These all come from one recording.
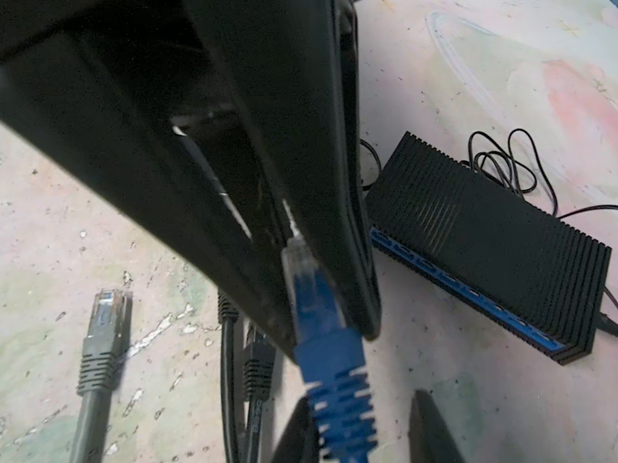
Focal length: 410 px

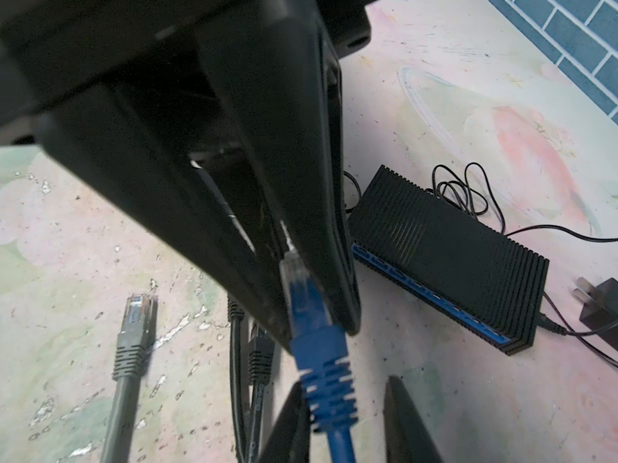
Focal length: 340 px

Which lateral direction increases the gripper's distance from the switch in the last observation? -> left
